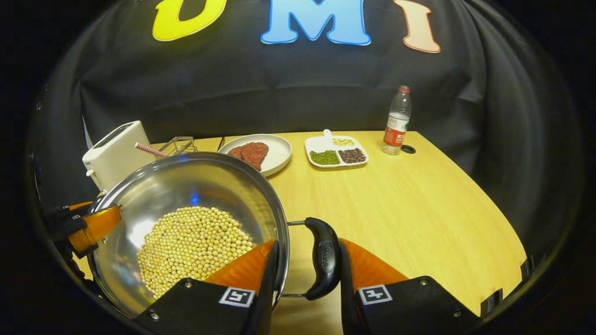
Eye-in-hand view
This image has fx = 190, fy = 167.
Of pixel (221, 170) and the table seen at (422, 213), the one with the larger depth is the table seen at (422, 213).
distance from the table seen at (422, 213) to pixel (346, 282) is roughly 332 mm
In this photo, of pixel (346, 282) and pixel (256, 61), the more distant one is pixel (256, 61).
The camera sees pixel (260, 298) at a depth of 68 mm.
